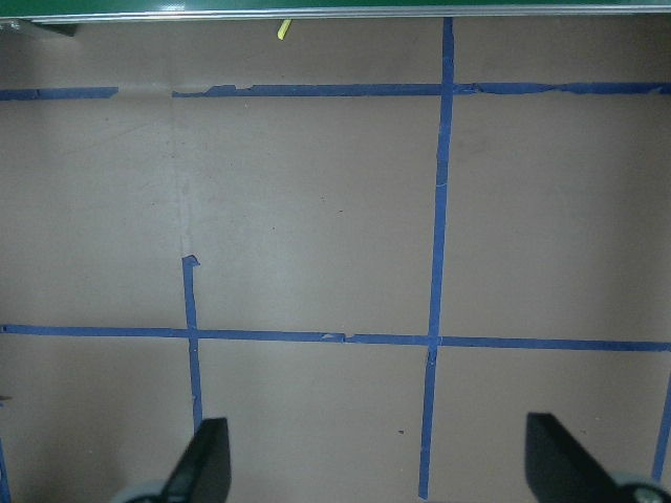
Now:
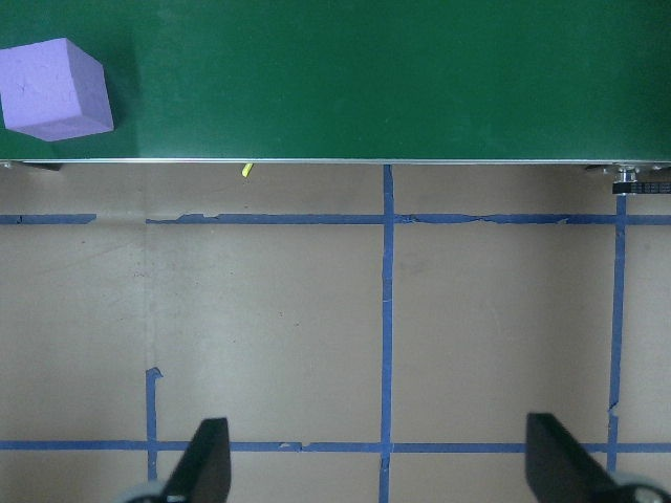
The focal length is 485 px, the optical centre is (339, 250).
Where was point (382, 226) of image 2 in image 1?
[439, 98]
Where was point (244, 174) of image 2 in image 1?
[280, 36]
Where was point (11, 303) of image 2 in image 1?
[37, 187]
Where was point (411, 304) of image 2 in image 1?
[468, 189]
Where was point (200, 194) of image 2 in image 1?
[231, 61]
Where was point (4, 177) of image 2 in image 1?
[14, 43]
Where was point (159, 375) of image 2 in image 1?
[196, 263]
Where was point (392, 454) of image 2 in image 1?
[440, 347]
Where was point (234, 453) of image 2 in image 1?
[275, 342]
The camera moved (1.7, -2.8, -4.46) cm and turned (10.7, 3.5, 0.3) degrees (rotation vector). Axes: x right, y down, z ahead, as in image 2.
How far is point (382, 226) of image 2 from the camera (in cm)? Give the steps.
Same point in image 1: (439, 98)
Lens distortion: small
With the camera's turn undone = (439, 98) rotated by (-10.7, -3.5, -0.3) degrees = (405, 194)
Parallax in y = 194 - 226 = -32 px
Pixels from centre = 194 - 250 = -56 px
Depth = (focal length · move down - pixels from centre · move ahead) / parallax = (485 · (-2.8) - (-56) · (-4.46)) / (-32) = (-1358 - 249.76) / (-32) = -1607.76 / (-32) = 50.2 cm
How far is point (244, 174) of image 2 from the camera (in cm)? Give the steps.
Same point in image 1: (280, 36)
Lens distortion: small
With the camera's turn undone = (280, 36) rotated by (-10.7, -3.5, -0.3) degrees = (253, 136)
Parallax in y = 136 - 174 = -38 px
Pixels from centre = 136 - 250 = -114 px
Depth = (focal length · move down - pixels from centre · move ahead) / parallax = (485 · (-2.8) - (-114) · (-4.46)) / (-38) = (-1358 - 508.44) / (-38) = -1866.44 / (-38) = 49.1 cm
